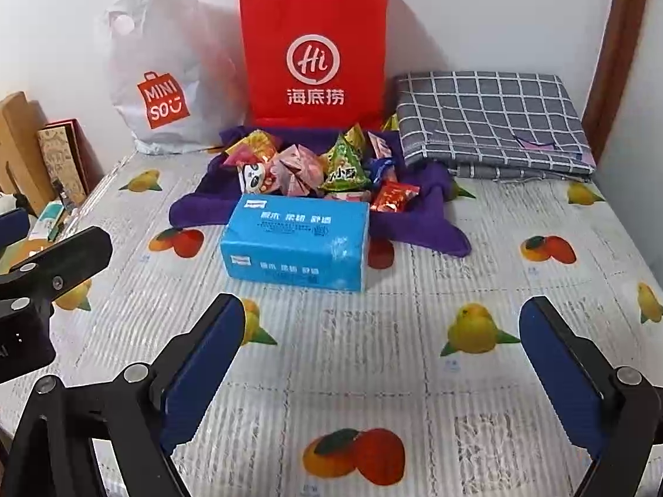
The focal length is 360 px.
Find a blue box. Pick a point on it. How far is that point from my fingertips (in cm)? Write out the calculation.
Where the fingertips would meet: at (385, 298), depth ≈ 12.9 cm
Blue box: at (279, 240), depth ≈ 35.6 cm
Forward = object depth − fingertip depth = 35.6 − 12.9 = 22.7 cm
Right of the fingertips ≈ -10.6 cm
Down from the fingertips ≈ 0.6 cm
Straight-line distance = √(forward² + right² + down²) = √(22.7² + (-10.6)² + 0.6²) = 25.1 cm
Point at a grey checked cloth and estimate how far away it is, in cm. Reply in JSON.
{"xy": [504, 126], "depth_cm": 59.6}
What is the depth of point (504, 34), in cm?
60.9
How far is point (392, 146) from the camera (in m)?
0.58
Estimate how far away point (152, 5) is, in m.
0.39
